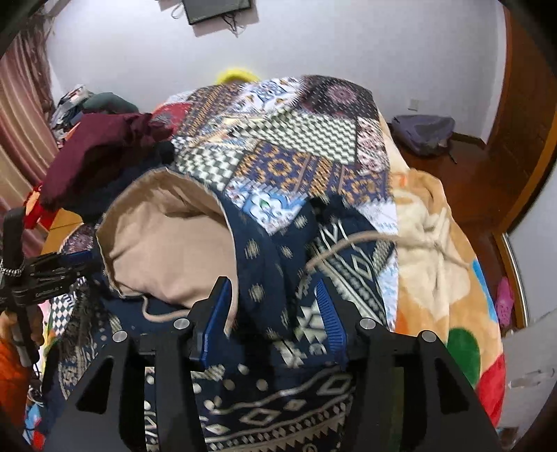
The camera is separated from pixel 104,133 by 24.8 cm.
Pixel 413,144 is at a depth of 105.3 cm.
In camera coordinates, pixel 230,178 has a depth of 36.6 cm.
From the lens, pixel 166,279 is about 21.8 cm away.
